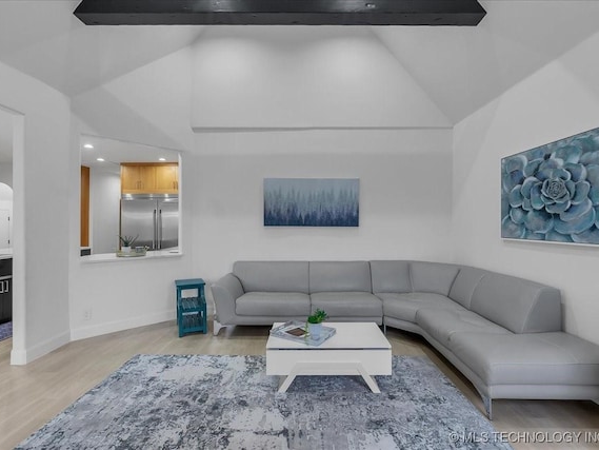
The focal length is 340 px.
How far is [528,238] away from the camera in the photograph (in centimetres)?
305

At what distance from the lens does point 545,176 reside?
9.30 ft

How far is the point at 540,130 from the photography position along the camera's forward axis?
2.96 metres

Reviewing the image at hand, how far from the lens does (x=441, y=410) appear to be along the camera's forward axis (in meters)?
2.29

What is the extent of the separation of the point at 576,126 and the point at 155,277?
14.9 ft

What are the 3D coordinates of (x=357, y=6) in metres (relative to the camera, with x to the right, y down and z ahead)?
(0.49, -1.84, 2.85)

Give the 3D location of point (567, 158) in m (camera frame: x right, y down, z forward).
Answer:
(2.10, -0.52, 2.62)

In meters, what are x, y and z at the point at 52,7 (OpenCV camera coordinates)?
(-1.95, -1.71, 2.70)

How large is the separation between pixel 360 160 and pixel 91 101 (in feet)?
10.8

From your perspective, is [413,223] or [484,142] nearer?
[484,142]

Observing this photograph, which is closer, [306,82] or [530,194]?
[530,194]

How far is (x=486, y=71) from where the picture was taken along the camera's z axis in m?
3.38

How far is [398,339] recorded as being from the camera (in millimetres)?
3748

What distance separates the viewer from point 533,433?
2.07 meters

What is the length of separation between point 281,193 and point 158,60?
224 centimetres

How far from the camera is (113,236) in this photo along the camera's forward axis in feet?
23.0

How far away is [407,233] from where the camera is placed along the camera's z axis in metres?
4.66

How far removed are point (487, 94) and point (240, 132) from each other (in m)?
3.05

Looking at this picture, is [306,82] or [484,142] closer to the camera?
[484,142]

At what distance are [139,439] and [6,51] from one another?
3.13 meters

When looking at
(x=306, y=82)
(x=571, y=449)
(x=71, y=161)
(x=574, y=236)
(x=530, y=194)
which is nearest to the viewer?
(x=571, y=449)

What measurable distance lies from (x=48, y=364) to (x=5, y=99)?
7.65ft

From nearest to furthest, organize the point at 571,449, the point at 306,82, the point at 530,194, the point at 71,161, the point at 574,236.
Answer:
the point at 571,449
the point at 574,236
the point at 530,194
the point at 71,161
the point at 306,82
